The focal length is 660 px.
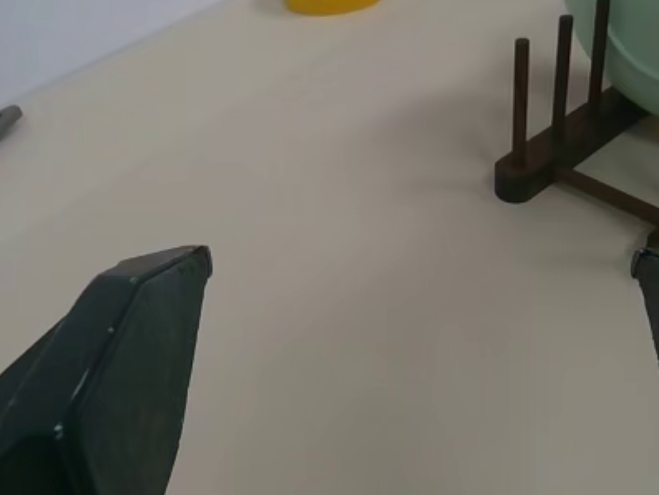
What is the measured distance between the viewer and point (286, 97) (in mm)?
489

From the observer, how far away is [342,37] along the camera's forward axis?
558 mm

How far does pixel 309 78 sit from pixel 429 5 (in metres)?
0.160

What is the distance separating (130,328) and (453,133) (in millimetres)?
367

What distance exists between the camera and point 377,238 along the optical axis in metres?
0.350

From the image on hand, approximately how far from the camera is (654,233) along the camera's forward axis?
29.8cm

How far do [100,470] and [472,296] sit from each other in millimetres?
259

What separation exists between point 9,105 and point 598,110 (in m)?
0.463

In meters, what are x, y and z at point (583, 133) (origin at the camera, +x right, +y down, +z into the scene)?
(0.148, -0.066, 0.369)

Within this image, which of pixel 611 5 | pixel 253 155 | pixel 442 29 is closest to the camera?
pixel 611 5

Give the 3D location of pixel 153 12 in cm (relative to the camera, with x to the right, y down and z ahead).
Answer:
(-16.7, -22.4, 62.2)

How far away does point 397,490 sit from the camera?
9.50 inches

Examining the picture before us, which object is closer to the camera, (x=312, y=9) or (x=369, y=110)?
(x=369, y=110)

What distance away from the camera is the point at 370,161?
406mm

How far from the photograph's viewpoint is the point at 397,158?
0.405 m

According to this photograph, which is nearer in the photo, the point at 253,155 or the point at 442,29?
the point at 253,155

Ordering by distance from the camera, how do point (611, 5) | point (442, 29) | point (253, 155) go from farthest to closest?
point (442, 29), point (253, 155), point (611, 5)

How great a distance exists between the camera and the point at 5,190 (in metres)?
0.449

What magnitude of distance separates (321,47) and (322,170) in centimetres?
18.7

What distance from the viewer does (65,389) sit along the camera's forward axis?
2.54 inches

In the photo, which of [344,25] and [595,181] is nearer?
[595,181]

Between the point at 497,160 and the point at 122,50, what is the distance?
1.270ft

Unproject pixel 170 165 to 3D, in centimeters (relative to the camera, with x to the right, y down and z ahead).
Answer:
(-10.5, -5.5, 43.9)
